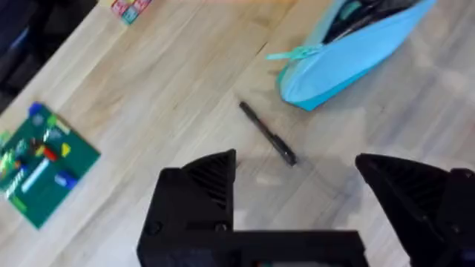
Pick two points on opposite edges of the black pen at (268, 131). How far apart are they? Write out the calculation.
True size ≈ 12.6 cm
Edges: (243, 102), (295, 163)
Size in the image = √((295 - 243)² + (163 - 102)²) = 80 px
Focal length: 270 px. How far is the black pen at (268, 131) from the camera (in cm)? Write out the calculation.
Depth = focal length × true size / size in the image = 270 × 12.6 / 80 = 42.5 cm
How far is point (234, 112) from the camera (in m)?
0.436
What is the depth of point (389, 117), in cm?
40.4
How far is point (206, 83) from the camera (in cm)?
45.2
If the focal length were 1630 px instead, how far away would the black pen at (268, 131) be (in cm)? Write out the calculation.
Depth = focal length × true size / size in the image = 1630 × 12.6 / 80 = 256.7 cm
